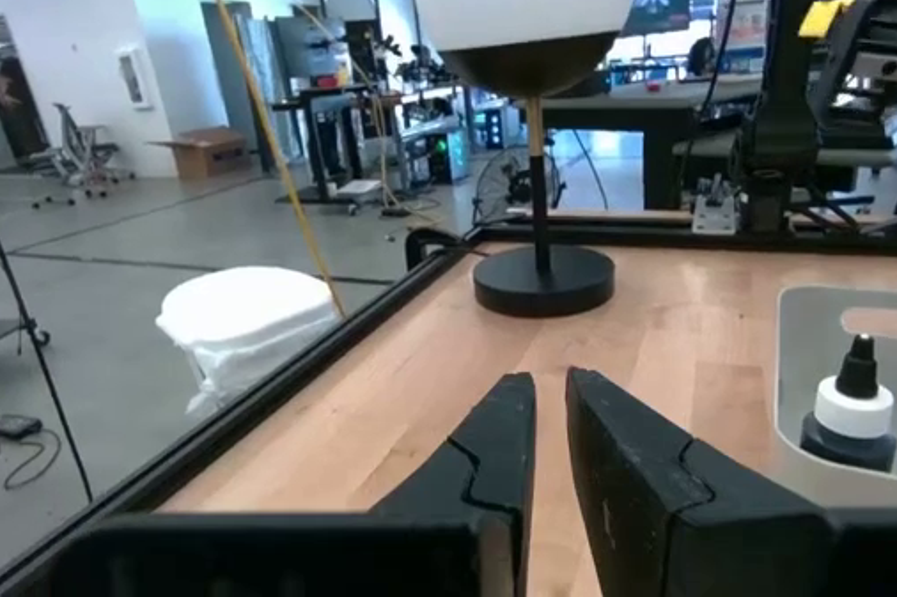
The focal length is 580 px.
Prompt: Say the move that gets the fingers lined up with the bottle at pixel <848, 438>. In millimetres, please. A rough figure will do. Spell it out.
Response: One hundred forty-three millimetres to the right, ninety millimetres down

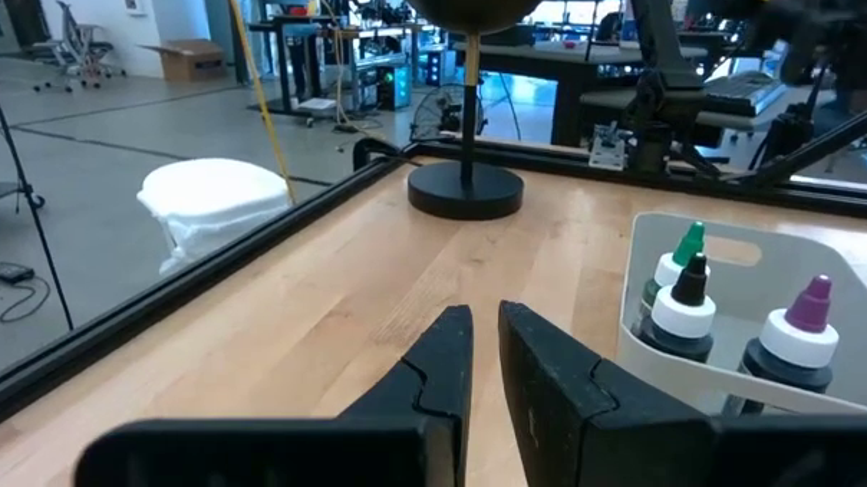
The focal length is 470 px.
Prompt: Say the move that gets the fingers lined up with the bottle at pixel <675, 328>. In millimetres, please. A rough figure will do. Spell it out.
Response: One hundred eight millimetres to the right, sixty-nine millimetres down

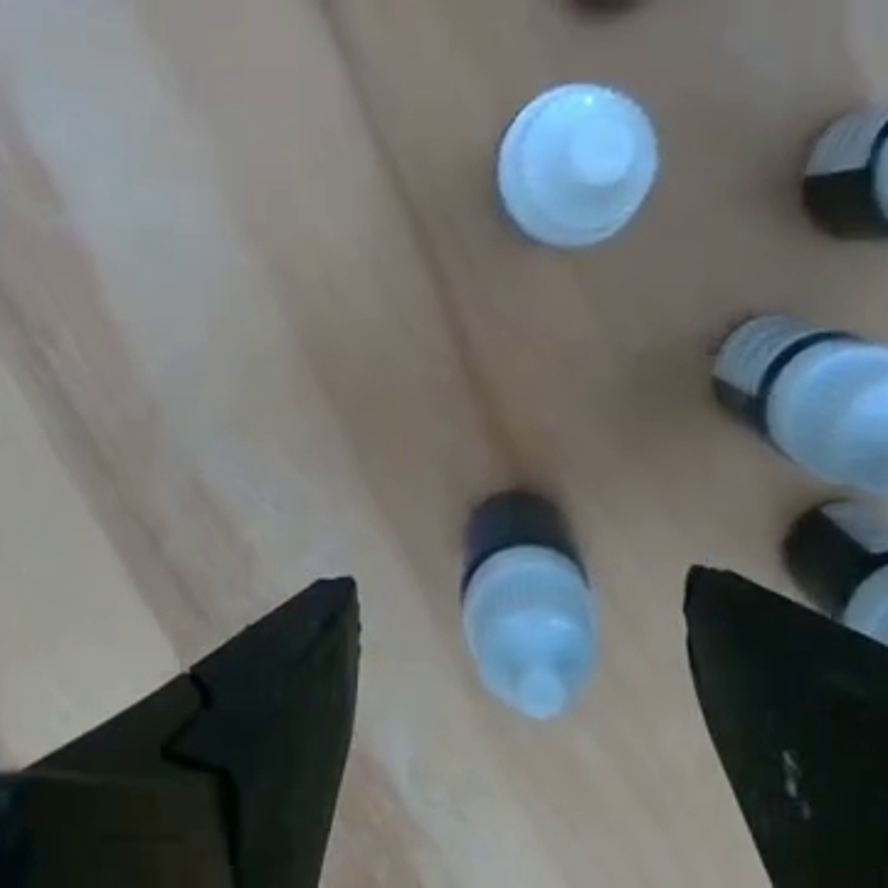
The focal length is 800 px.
Prompt: Say the move that gets the fingers lined up with the white cap at pixel <575, 159>. In millimetres, please. A rough figure will do. Spell it out.
Response: Three millimetres to the right, fifty-six millimetres up

